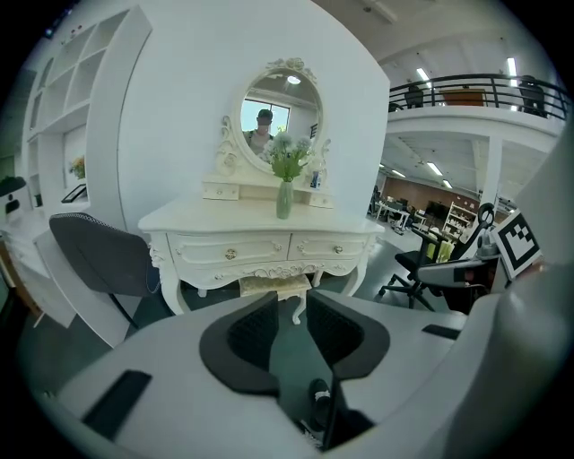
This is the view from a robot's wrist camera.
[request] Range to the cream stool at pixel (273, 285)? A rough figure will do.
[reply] 605 millimeters.
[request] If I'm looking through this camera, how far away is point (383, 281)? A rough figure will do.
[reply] 1342 millimeters.
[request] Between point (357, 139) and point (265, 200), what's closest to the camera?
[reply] Point (265, 200).
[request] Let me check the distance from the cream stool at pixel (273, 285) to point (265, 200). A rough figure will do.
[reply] 422 millimeters.
